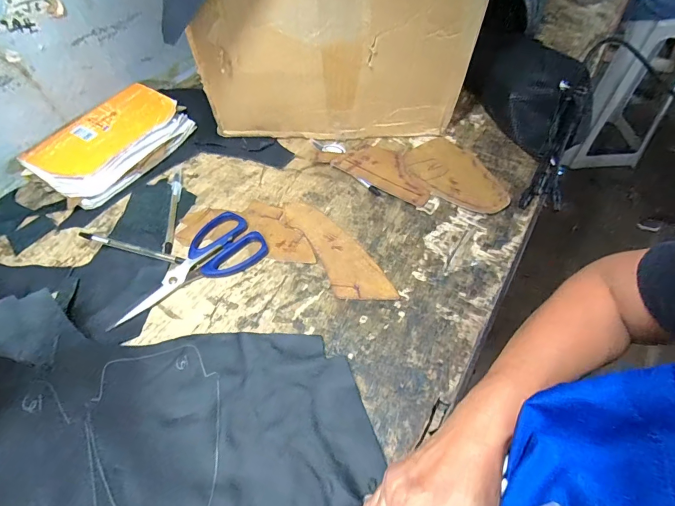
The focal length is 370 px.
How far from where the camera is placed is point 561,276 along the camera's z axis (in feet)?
5.470

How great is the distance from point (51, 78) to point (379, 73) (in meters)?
0.443

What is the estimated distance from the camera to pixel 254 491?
0.978ft

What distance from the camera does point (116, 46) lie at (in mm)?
559

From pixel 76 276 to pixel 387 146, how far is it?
438 mm

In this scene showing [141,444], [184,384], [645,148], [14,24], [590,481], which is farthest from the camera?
[645,148]

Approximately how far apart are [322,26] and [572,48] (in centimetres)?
57.9

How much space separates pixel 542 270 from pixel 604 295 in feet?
5.106

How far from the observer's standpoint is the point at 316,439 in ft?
1.065

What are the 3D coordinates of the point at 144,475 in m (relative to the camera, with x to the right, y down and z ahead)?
(-0.150, 0.173, 0.289)

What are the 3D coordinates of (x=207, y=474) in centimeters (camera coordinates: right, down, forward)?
(-10.6, 18.1, 30.3)

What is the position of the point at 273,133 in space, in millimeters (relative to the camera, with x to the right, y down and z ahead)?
(-96, -179, 557)

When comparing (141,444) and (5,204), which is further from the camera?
(5,204)

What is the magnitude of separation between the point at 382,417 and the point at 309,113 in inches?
15.72

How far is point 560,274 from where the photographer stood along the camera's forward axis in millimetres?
1676

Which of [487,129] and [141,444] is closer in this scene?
[141,444]

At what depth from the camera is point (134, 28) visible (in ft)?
1.863

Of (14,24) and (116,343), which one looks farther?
(14,24)

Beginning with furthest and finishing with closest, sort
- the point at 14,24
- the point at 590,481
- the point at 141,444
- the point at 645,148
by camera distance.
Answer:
1. the point at 645,148
2. the point at 14,24
3. the point at 141,444
4. the point at 590,481

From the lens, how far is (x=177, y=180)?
508 mm

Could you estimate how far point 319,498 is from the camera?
0.972 ft

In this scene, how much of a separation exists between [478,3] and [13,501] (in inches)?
23.54

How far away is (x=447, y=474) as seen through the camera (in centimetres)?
25.1
